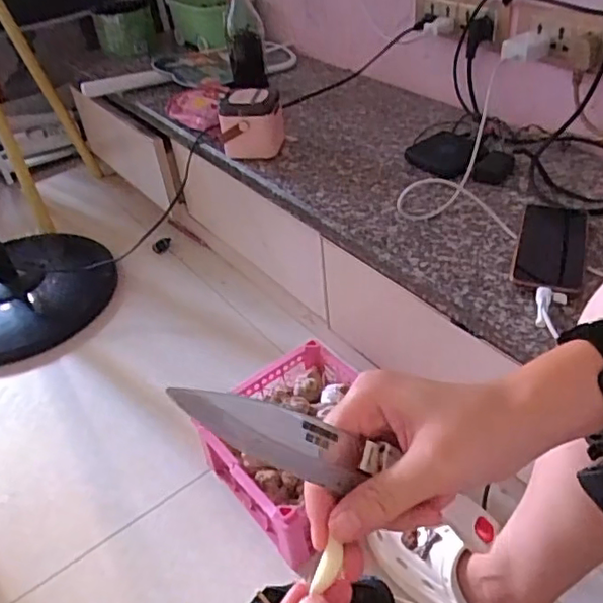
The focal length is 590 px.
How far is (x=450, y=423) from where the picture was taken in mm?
264

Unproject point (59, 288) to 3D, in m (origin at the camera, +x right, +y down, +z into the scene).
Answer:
(-0.470, -0.025, 1.162)

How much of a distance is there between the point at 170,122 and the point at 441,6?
1.750ft

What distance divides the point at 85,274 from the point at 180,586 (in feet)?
2.174

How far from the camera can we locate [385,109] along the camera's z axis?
3.609ft

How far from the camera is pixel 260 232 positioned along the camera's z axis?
39.77 inches

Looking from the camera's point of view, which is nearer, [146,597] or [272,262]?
[146,597]

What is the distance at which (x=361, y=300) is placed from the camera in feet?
2.890

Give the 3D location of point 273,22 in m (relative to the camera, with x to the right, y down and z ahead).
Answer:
(-0.069, -0.696, 1.461)

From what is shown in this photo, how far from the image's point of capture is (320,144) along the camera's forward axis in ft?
3.256

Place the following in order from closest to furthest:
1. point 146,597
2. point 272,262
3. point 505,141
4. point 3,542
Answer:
point 146,597, point 3,542, point 505,141, point 272,262

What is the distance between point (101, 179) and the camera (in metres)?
1.716

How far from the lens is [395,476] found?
25.8 cm

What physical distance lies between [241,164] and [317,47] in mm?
564

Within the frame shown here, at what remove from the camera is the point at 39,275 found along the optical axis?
4.139 ft

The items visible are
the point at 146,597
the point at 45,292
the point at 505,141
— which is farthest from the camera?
the point at 45,292

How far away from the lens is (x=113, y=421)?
981 millimetres

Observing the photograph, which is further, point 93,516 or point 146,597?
point 93,516

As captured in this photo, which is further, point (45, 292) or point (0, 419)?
point (45, 292)

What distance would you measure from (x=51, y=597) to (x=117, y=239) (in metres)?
0.824

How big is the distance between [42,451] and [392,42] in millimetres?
903

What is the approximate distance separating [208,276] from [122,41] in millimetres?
670

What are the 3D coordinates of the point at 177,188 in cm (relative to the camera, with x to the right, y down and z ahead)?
(-26.2, -24.0, 125.6)
